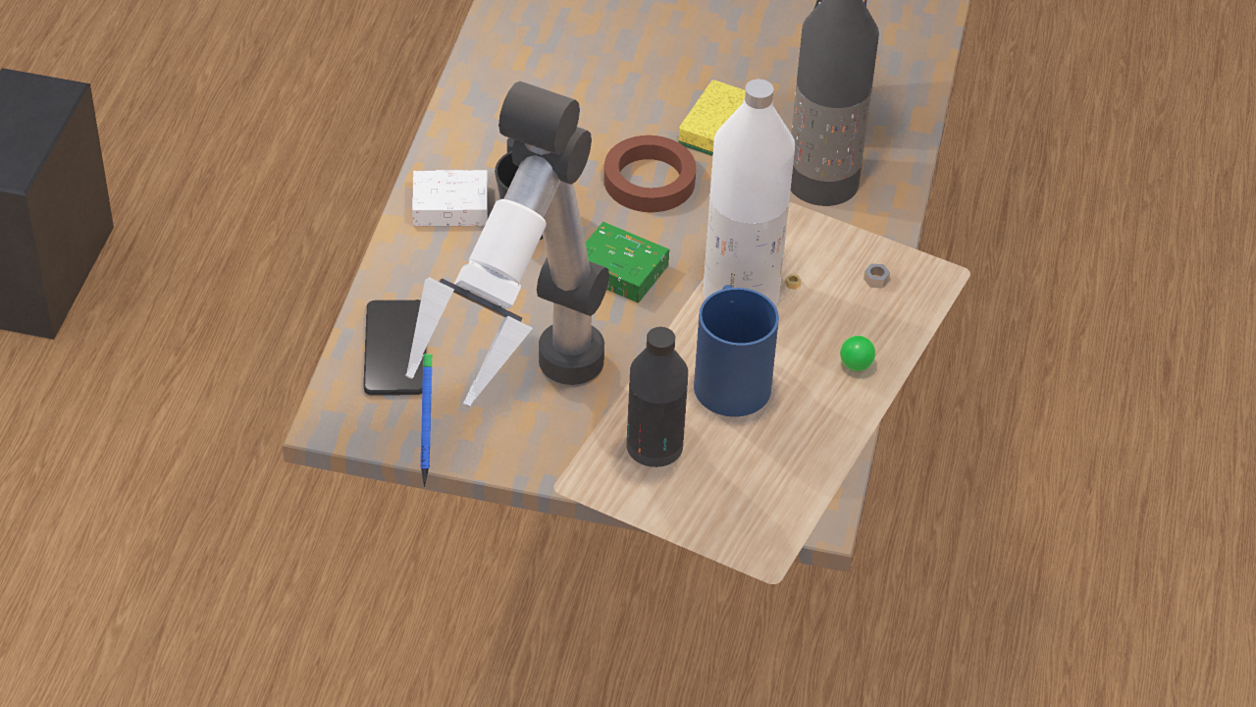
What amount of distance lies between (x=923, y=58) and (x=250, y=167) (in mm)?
1409

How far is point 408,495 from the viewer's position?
3.73m

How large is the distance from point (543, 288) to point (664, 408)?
19.3 cm

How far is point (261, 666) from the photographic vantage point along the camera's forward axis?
11.504 ft

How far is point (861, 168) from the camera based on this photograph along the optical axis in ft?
9.89

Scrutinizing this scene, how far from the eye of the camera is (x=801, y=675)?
3524 millimetres

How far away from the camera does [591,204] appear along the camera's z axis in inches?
118.34

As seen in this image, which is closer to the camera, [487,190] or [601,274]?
[601,274]

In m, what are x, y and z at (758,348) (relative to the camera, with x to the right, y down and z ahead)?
(0.139, -0.006, 2.708)

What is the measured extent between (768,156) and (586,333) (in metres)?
0.28

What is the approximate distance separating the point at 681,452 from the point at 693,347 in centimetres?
16.0

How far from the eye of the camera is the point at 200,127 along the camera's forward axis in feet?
13.98

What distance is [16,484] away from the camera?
3.72 m

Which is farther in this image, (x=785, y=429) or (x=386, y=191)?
(x=386, y=191)

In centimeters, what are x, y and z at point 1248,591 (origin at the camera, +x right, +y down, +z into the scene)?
(89.6, 34.3, 364.9)

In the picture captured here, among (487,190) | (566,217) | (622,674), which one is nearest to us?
(566,217)

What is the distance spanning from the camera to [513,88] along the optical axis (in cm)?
244.9

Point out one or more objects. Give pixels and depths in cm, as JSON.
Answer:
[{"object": "box", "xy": [627, 260], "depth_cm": 290.3}]
